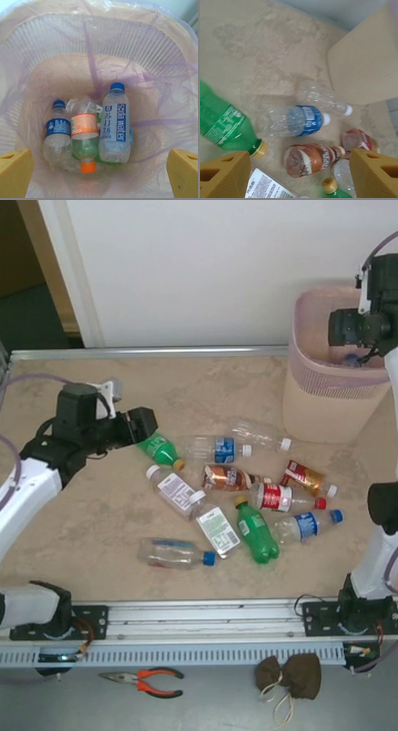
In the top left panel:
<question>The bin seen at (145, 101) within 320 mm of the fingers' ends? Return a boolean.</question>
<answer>true</answer>
